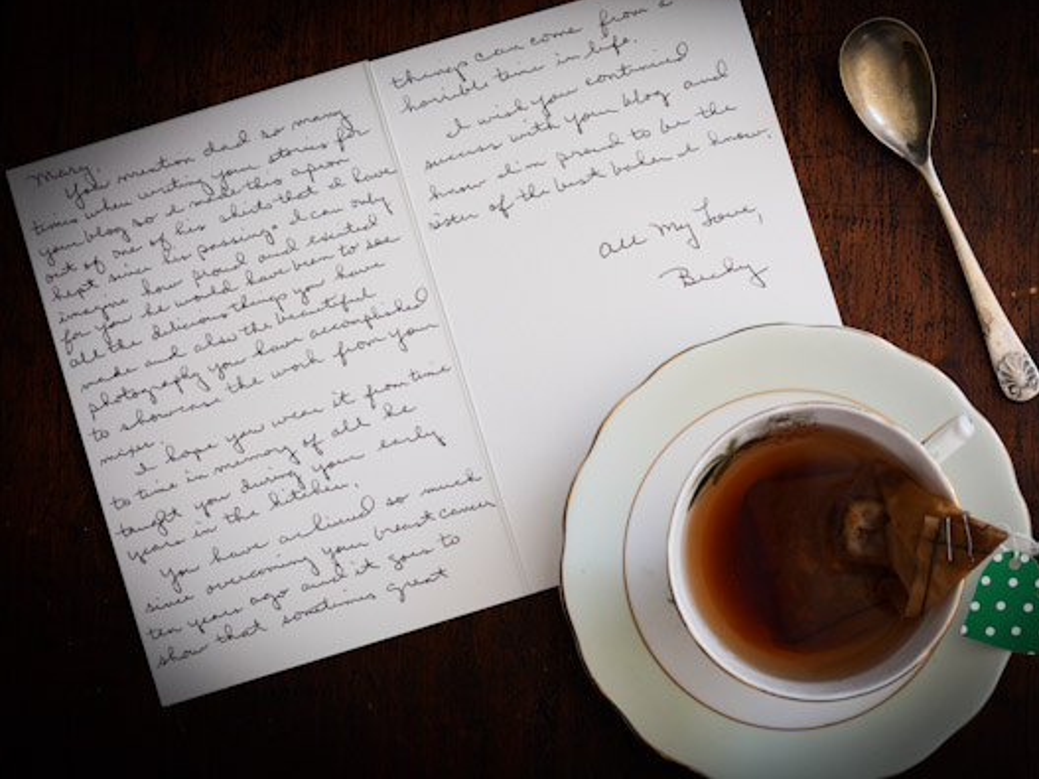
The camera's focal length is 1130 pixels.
Question: will need to grip the white teacup at pixel <706, 600>, how wide is it
In millimeters, please. Leave out the unit.
Answer: 81

Question: If you measured the silver spoon at pixel <909, 133> with a tape, what would you get along its longest side? In millimeters, please. Leave out the unit.
Answer: 141

Question: I'd like the distance from the camera to the silver spoon at pixel <909, 133>. In millimeters, please. Leave out the unit.
Answer: 391

